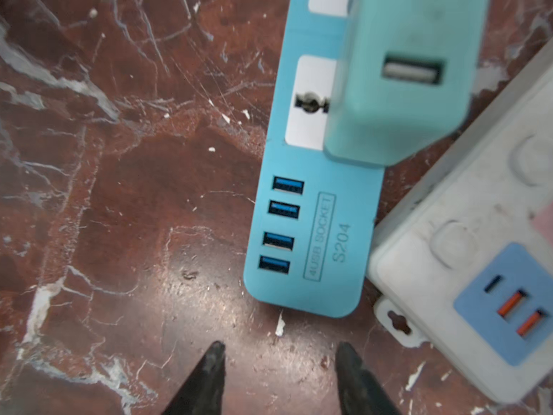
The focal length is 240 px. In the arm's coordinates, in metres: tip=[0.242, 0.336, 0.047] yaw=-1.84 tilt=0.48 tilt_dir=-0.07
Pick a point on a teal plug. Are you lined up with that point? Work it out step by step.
Teal plug: at (399, 81)
Going straight down, the gripper lands at: (281, 314)
Offset right in the image ≈ 0.031 m
Offset up in the image ≈ 0.076 m
Image right, in the arm's axes = (cos(yaw), sin(yaw)) = (cos(-1.84), sin(-1.84)) = (-0.266, -0.964)
Image up, in the arm's axes = (-sin(yaw), cos(yaw)) = (0.964, -0.266)
Move = offset right · image right + offset up · image up = 0.031 · (-0.266, -0.964) + 0.076 · (0.964, -0.266) = (0.065, -0.050) m
New position = tip + move = (0.242, 0.336) + (0.065, -0.050) = (0.307, 0.286) m
Distance to move = √(0.065² + (-0.050)²) = 0.082 m
Lined up (within 0.02 m)? 0.082 ≥ 0.02, so no
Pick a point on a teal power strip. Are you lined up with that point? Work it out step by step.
Teal power strip: at (314, 240)
Going straight down, the gripper lands at: (281, 314)
Offset right in the image ≈ 0.016 m
Offset up in the image ≈ 0.041 m
Image right, in the arm's axes = (cos(yaw), sin(yaw)) = (cos(-1.84), sin(-1.84)) = (-0.266, -0.964)
Image up, in the arm's axes = (-sin(yaw), cos(yaw)) = (0.964, -0.266)
Move = offset right · image right + offset up · image up = 0.016 · (-0.266, -0.964) + 0.041 · (0.964, -0.266) = (0.035, -0.026) m
New position = tip + move = (0.242, 0.336) + (0.035, -0.026) = (0.277, 0.310) m
Distance to move = √(0.035² + (-0.026)²) = 0.044 m
Lined up (within 0.02 m)? 0.044 ≥ 0.02, so no
